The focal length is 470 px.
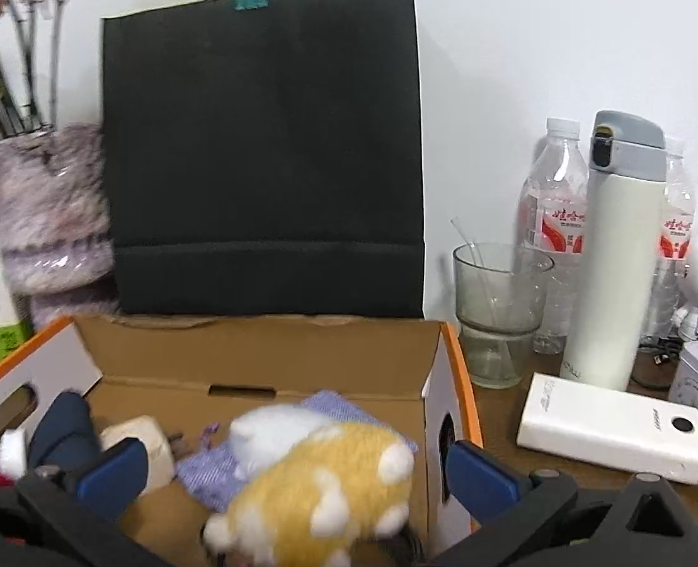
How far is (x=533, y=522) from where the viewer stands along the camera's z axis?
2.72 inches

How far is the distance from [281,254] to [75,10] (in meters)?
0.374

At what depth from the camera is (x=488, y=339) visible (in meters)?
0.370

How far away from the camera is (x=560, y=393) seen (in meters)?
0.322

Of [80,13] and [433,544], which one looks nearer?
[433,544]

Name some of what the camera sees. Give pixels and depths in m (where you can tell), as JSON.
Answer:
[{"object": "cream block", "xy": [140, 435]}, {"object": "white flask", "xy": [613, 249], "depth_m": 0.307}, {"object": "black paper bag", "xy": [264, 148], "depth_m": 0.335}, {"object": "dark blue case", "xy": [62, 429], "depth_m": 0.240}, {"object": "purple cloth pouch", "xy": [203, 466], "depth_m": 0.273}, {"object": "power bank", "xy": [613, 426], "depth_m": 0.282}]

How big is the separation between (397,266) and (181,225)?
17.2cm

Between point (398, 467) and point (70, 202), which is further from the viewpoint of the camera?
point (70, 202)

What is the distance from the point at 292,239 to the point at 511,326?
0.186m

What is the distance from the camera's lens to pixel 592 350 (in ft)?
1.098

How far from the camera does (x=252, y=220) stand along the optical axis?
13.83 inches

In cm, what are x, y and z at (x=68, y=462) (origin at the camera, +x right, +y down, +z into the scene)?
(-15.7, 9.9, 21.5)

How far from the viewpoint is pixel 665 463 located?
9.94 inches

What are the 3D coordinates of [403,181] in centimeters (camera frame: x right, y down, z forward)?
(3.9, -7.2, 32.4)

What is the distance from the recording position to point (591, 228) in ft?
1.053

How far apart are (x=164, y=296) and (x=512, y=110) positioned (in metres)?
0.364

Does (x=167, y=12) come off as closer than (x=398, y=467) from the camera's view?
No

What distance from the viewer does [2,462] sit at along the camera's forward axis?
23.0 centimetres
